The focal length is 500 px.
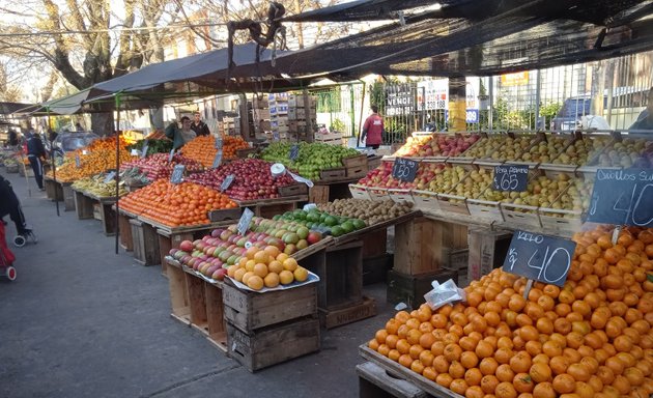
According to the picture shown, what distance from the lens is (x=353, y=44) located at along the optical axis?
5164 mm

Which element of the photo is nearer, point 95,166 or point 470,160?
point 470,160

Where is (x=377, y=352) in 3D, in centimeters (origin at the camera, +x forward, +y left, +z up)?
(307, -31, -94)

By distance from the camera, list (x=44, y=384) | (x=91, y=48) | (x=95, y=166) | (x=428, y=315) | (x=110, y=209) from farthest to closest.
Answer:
(x=91, y=48) > (x=95, y=166) > (x=110, y=209) > (x=44, y=384) > (x=428, y=315)

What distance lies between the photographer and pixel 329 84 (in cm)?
1112

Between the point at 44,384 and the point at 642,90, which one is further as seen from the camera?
the point at 642,90

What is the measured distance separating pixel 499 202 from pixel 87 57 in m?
19.0

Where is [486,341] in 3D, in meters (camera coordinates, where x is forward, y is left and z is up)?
(2.71, -0.86, -0.77)

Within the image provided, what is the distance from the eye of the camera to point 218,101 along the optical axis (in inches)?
1251

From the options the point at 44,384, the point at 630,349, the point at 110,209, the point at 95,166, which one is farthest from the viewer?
the point at 95,166

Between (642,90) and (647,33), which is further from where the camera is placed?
(642,90)

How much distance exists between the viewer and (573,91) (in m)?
13.2

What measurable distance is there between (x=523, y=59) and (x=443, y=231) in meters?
2.94

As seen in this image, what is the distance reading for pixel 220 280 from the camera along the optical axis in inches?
173

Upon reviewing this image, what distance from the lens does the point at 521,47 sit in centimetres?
618

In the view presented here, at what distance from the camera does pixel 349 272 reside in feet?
16.6

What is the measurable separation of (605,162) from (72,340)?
5.34m

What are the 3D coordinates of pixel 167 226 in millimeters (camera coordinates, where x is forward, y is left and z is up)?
(6492, 2059, -356)

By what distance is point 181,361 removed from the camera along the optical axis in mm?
4344

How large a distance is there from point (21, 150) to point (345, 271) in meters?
22.5

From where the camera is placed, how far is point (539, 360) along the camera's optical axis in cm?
250

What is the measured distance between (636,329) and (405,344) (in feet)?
4.07

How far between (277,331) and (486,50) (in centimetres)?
433
